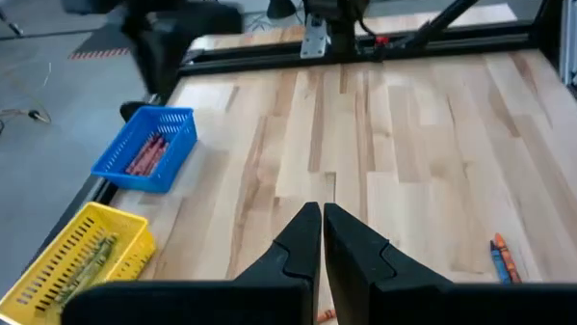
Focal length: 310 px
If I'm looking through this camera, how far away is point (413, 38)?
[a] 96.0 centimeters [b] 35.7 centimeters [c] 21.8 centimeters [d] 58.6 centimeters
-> d
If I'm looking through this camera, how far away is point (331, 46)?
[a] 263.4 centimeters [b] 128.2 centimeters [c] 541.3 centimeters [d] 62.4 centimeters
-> d
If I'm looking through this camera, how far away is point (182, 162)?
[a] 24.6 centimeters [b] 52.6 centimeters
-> b
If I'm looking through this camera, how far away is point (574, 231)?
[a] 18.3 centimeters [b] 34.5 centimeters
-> b
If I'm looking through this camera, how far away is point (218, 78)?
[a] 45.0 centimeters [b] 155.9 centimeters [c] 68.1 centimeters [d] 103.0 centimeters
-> c
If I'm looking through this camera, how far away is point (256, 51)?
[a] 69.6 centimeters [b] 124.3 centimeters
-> a
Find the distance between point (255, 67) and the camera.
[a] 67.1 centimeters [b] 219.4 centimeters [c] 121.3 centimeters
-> a
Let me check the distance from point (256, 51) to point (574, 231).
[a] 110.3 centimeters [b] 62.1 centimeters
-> b
